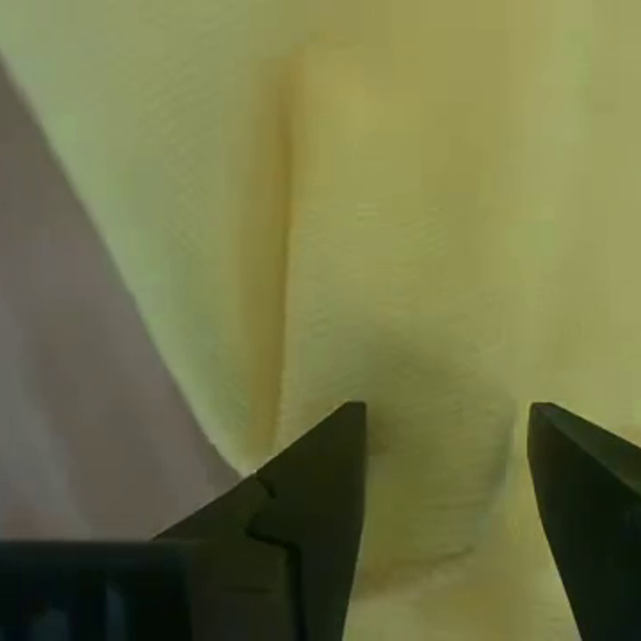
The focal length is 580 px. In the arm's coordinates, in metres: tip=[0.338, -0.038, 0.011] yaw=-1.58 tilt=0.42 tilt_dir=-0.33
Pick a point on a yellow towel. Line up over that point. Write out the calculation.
Yellow towel: pixel (465, 207)
Going straight down, the gripper lands at: (431, 413)
Gap right in the image ~ 0.008 m
Gap up in the image ~ 0.045 m
Image right, in the arm's axes = (cos(yaw), sin(yaw)) = (cos(-1.58), sin(-1.58)) = (-0.009, -1.000)
Image up, in the arm's axes = (-sin(yaw), cos(yaw)) = (1.000, -0.009)
Move = gap right * image right + gap up * image up = 0.008 * (-0.009, -1.000) + 0.045 * (1.000, -0.009) = (0.045, -0.008) m
New position = tip + move = (0.338, -0.038) + (0.045, -0.008) = (0.383, -0.046) m
Length of the move = sqrt(0.045**2 + (-0.008)**2) = 0.046 m
Lined up before moving (within 0.02 m)? 0.046 >= 0.02, so no
